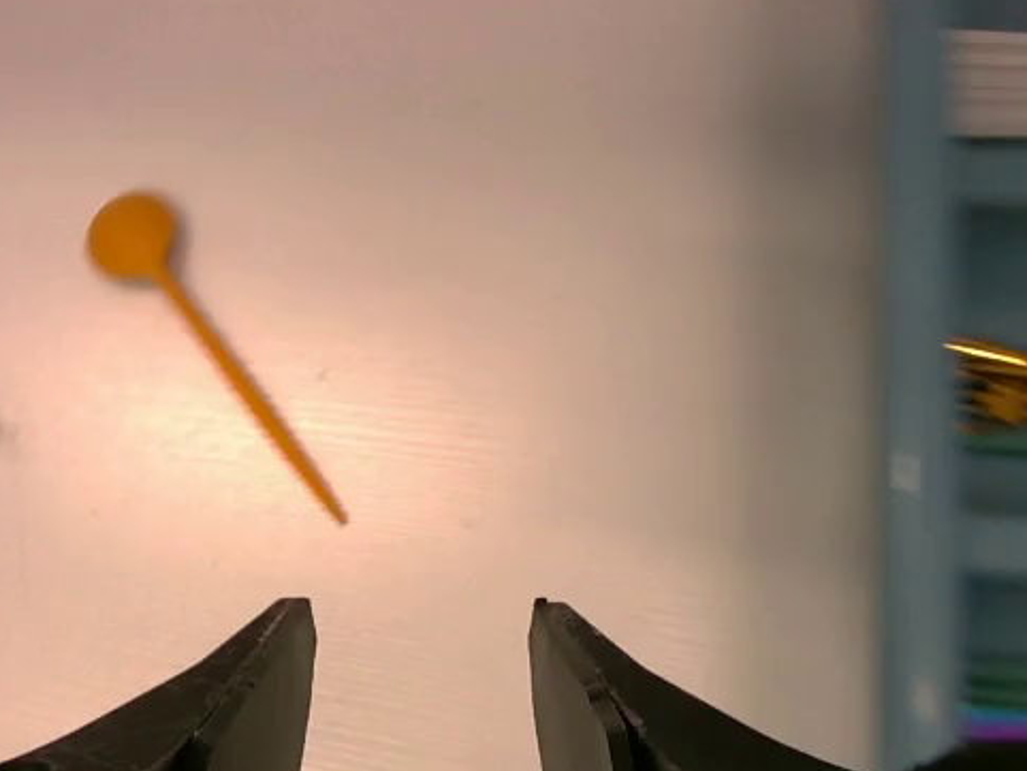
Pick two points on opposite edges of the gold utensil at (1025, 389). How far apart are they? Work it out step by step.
True span ≈ 2.6 cm
Edge pixels: (1025, 353), (1025, 426)
Span in pixels = 426 − 353 = 73 px
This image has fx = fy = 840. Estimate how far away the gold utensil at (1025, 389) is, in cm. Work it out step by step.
Distance = focal length × true span / span in pixels = 840 × 2.6 / 73 = 29.9 cm
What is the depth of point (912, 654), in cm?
21.0
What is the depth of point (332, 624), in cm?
32.3
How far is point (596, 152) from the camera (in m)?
0.341
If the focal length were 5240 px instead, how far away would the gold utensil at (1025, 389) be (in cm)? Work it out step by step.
Distance = focal length × true span / span in pixels = 5240 × 2.6 / 73 = 186.6 cm
